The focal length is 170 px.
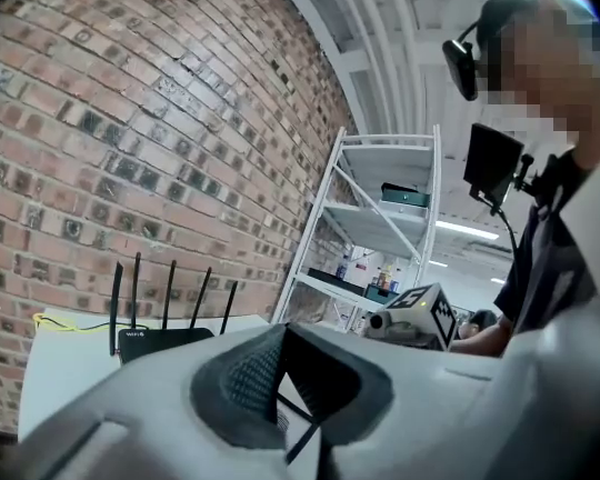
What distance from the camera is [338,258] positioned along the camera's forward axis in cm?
159.0

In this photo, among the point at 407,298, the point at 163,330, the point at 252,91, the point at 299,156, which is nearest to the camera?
the point at 407,298

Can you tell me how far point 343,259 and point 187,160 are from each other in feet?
3.665

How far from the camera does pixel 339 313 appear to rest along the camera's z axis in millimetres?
1629

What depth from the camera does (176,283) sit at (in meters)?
0.436

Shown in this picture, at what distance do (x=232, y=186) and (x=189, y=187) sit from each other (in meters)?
0.154

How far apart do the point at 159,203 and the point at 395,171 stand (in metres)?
1.312

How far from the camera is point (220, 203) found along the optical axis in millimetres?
517

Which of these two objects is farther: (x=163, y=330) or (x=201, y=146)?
(x=201, y=146)

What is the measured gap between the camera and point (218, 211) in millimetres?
517

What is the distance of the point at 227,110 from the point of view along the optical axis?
0.443 metres

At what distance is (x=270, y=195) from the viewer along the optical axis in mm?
698

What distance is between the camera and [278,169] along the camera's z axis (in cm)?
70.0

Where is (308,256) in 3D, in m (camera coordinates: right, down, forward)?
(0.055, 0.105, 1.091)

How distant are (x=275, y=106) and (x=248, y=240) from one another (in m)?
0.581

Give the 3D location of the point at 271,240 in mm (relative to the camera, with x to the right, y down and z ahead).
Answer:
(-131, 2, 766)

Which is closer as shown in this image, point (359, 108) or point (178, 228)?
point (178, 228)

